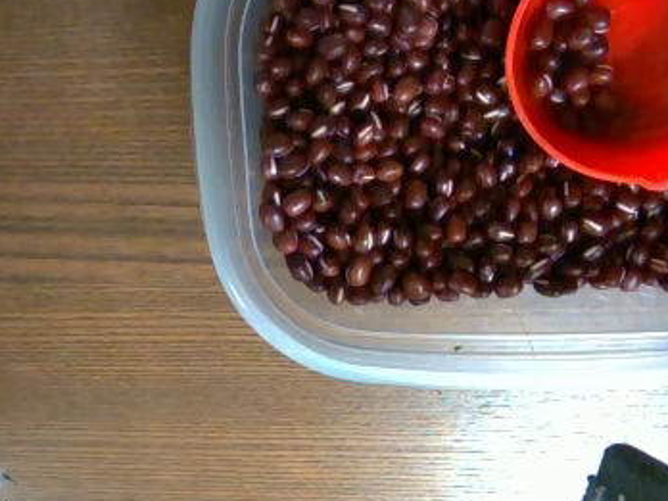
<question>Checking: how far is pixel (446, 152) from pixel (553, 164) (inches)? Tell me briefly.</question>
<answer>The distance separating pixel (446, 152) and pixel (553, 164) is roughly 1.1 inches.</answer>
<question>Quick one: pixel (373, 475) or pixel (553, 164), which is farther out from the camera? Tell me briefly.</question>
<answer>Between pixel (553, 164) and pixel (373, 475), the more distant from the lens is pixel (373, 475).</answer>
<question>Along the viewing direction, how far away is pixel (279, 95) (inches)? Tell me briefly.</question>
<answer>Pixel (279, 95) appears at a camera distance of 6.0 inches.</answer>
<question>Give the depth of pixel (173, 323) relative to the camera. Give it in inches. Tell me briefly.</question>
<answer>Along the camera's viewing axis, pixel (173, 323) is 8.9 inches out.</answer>
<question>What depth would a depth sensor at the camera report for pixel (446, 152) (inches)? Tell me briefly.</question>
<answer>The camera sees pixel (446, 152) at a depth of 6.7 inches.</answer>
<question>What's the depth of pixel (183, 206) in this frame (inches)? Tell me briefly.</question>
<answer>Pixel (183, 206) has a depth from the camera of 8.5 inches.</answer>
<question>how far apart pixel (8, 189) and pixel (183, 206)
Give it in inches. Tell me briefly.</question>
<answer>The distance from pixel (8, 189) to pixel (183, 206) is 2.5 inches.</answer>
